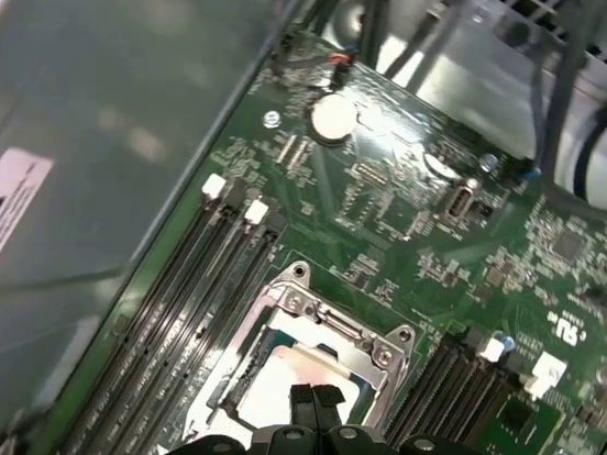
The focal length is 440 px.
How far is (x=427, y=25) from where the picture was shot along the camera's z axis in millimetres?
219

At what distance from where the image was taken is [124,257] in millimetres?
176

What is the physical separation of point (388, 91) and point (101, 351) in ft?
0.574

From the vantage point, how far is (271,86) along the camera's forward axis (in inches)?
7.83

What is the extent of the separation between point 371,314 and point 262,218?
66 millimetres

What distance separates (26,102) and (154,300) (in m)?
0.129

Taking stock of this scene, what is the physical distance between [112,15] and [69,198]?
0.047 meters

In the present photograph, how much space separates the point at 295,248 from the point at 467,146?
0.092 m

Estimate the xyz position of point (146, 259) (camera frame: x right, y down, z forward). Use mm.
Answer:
(-70, 15, 193)

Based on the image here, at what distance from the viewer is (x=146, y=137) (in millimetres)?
132

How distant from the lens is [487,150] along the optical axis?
8.02 inches

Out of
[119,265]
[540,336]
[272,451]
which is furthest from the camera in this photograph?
[540,336]

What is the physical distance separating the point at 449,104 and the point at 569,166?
66 millimetres

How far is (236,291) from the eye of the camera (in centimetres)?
19.3

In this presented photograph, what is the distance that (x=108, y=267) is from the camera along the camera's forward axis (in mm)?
164

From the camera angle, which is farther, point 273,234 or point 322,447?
point 273,234

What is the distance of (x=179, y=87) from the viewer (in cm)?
13.4

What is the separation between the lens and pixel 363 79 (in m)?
0.201

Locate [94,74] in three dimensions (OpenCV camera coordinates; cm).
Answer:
(-4.4, -3.2, 8.9)

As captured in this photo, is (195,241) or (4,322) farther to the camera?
(195,241)

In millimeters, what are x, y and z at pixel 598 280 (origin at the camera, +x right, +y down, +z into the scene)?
(137, 25, 205)

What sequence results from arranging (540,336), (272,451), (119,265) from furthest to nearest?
(540,336), (119,265), (272,451)
